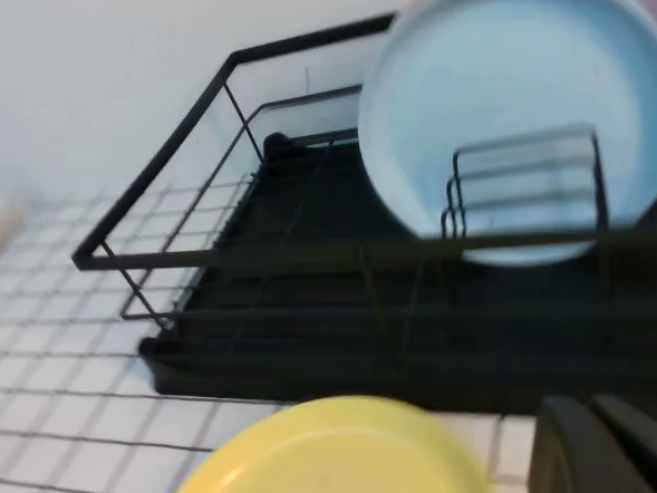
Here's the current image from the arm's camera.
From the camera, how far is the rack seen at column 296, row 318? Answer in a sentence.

The depth of the rack seen at column 296, row 318 is 48.7 cm.

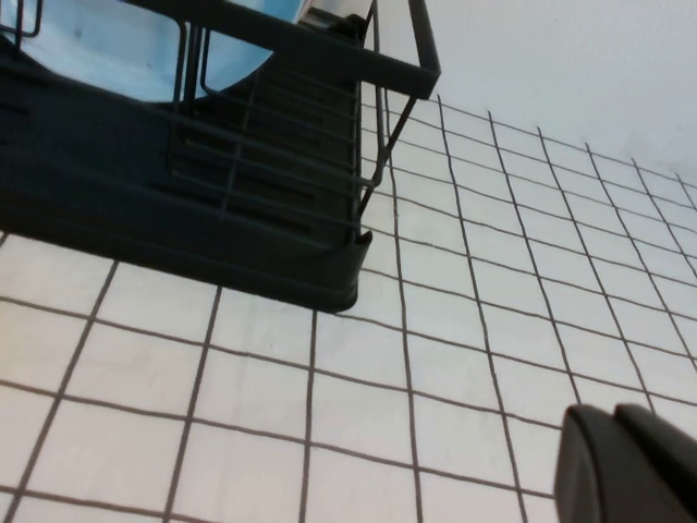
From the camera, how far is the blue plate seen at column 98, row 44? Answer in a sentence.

The depth of the blue plate seen at column 98, row 44 is 37.7 cm.

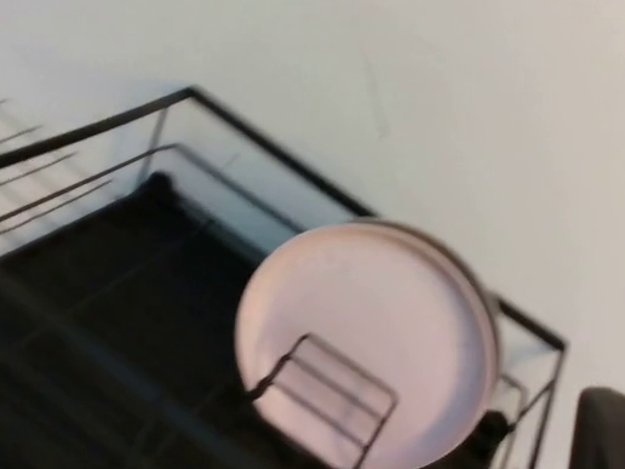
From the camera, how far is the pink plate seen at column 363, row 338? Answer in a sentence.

The depth of the pink plate seen at column 363, row 338 is 50.4 cm.

